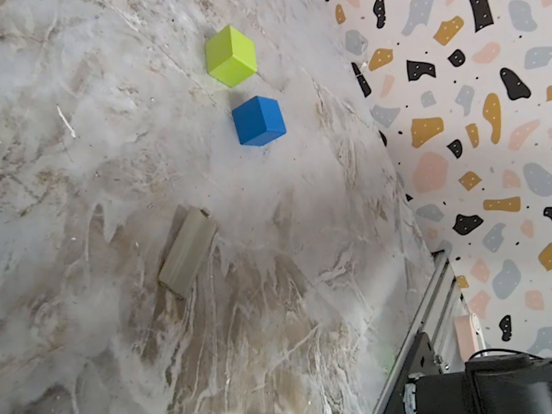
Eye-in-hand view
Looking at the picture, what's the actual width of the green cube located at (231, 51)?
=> 4.4cm
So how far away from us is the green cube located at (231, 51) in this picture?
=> 36.9cm
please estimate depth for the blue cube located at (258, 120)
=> 37.8cm
